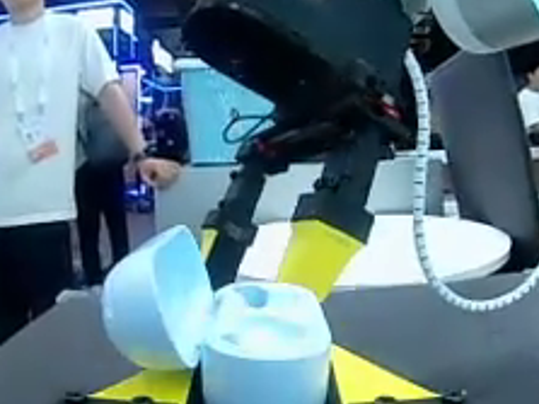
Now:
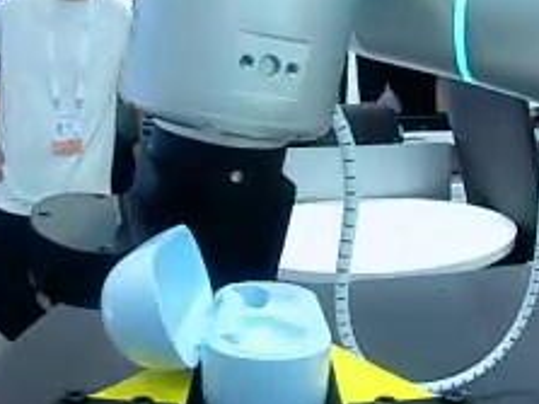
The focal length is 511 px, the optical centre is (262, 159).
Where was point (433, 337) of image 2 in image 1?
[433, 339]
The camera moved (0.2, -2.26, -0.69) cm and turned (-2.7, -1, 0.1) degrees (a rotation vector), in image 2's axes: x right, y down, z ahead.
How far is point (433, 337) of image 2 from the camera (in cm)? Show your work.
In image 1: (433, 339)
Lens distortion: too large to triangulate
Estimated depth ≈ 46.2 cm
